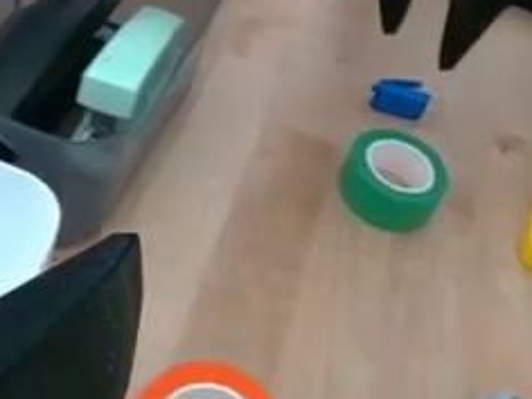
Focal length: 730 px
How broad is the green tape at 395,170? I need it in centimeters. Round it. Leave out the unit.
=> 6
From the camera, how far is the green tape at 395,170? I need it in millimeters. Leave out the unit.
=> 435
